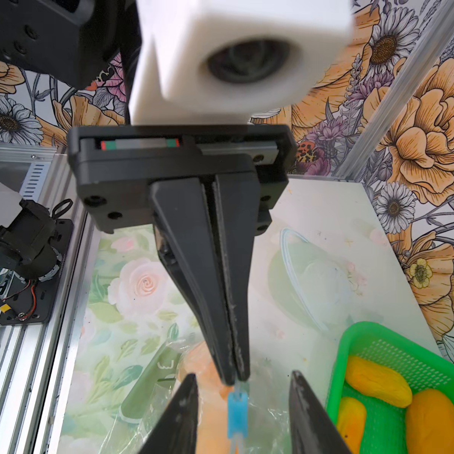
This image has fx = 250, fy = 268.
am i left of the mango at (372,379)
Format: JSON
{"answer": true}
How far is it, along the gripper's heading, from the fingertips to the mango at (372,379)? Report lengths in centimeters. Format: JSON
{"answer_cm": 22.5}
